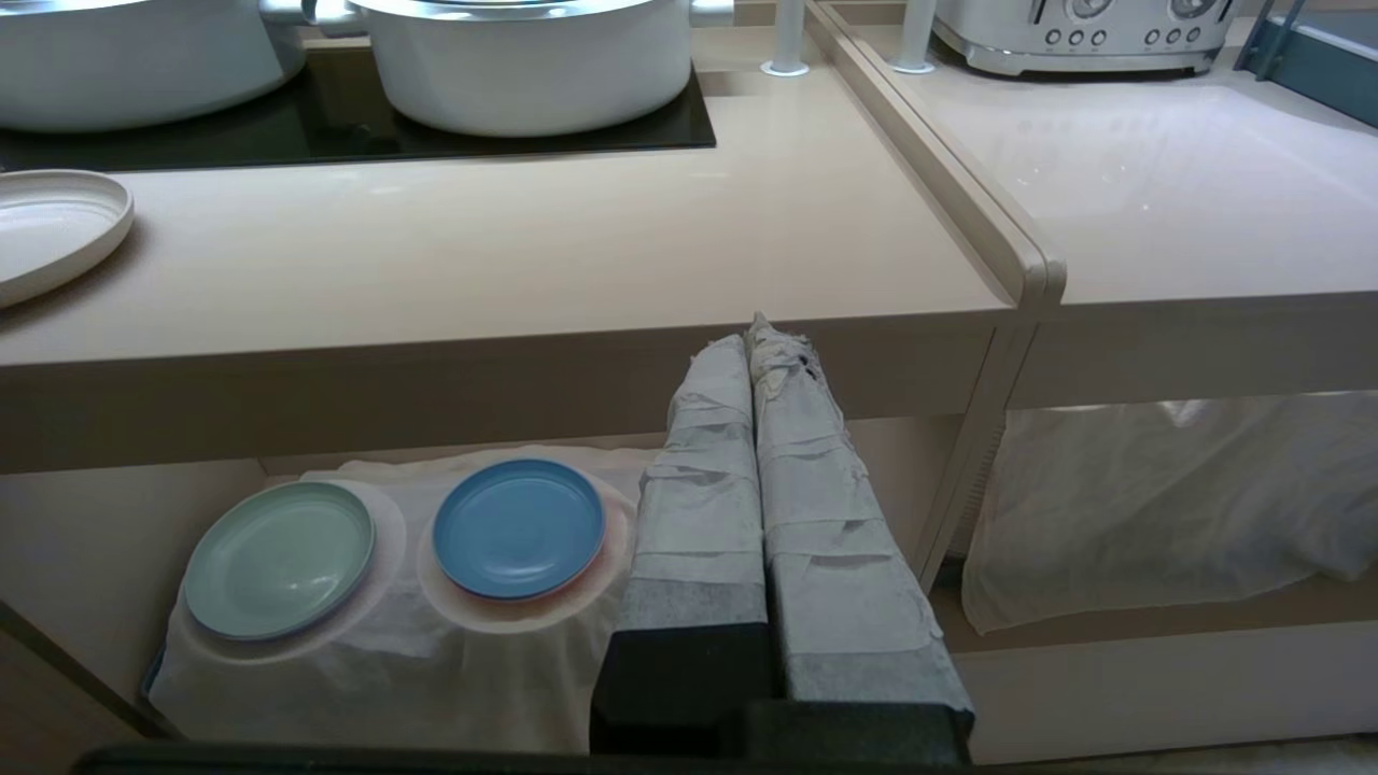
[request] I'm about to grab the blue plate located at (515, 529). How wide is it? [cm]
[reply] 19.3 cm
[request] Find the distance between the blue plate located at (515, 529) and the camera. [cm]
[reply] 80.3 cm
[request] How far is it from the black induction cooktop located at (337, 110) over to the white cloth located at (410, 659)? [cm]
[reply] 57.0 cm
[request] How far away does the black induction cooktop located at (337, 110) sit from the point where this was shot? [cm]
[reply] 69.6 cm
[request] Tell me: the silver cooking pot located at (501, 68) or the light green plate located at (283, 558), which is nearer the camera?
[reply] The silver cooking pot
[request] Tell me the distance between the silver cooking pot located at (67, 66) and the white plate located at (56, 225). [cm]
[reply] 18.3 cm
